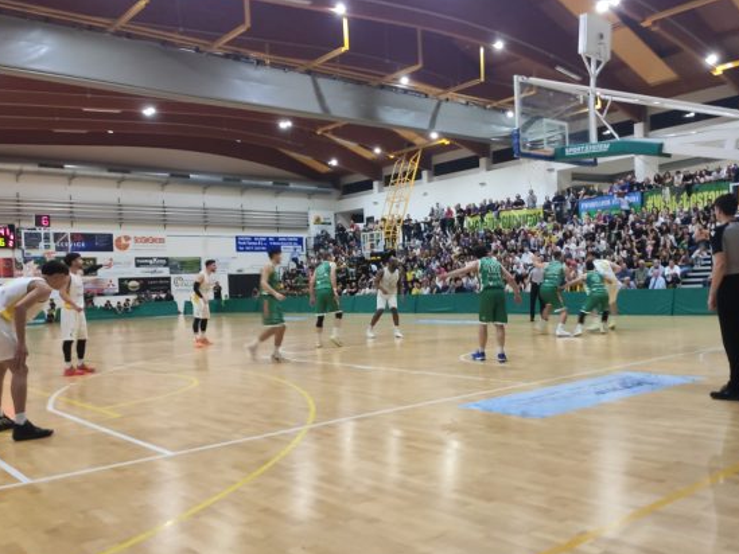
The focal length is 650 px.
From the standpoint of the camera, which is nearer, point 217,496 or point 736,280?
point 217,496

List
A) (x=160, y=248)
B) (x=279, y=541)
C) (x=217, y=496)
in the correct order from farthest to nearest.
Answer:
1. (x=160, y=248)
2. (x=217, y=496)
3. (x=279, y=541)

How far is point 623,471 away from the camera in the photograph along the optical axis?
4.06 metres

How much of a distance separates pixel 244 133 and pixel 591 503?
95.5 feet

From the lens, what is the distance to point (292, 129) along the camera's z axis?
31.6 metres

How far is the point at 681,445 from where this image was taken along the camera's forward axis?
456cm

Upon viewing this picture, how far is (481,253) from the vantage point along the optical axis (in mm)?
9196

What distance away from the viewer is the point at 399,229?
34691mm

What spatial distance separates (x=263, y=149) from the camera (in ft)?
126

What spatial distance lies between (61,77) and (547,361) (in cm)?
1196

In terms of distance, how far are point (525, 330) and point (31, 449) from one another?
38.3 feet

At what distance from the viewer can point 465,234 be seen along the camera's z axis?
29.5 meters

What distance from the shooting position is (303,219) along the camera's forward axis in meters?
41.7

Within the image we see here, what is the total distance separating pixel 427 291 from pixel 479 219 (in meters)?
4.67

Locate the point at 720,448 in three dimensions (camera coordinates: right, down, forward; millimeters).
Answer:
(2445, 1194, 4430)

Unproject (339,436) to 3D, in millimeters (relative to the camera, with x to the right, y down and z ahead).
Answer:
(-246, 1336, 5431)

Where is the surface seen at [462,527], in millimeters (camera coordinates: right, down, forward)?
(473, 1278, 3269)

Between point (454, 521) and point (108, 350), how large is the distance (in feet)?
43.7

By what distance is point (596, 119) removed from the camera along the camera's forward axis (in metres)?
11.9

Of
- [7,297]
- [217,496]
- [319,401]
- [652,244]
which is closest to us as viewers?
[217,496]

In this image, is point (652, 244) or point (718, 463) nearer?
point (718, 463)

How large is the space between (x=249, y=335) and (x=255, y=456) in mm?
13160

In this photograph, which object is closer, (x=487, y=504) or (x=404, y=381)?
(x=487, y=504)
